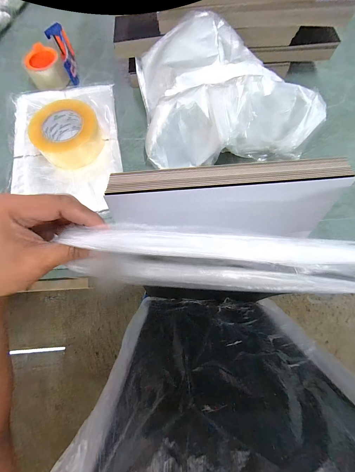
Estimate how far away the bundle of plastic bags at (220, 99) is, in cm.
39.9
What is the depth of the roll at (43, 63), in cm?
50.4
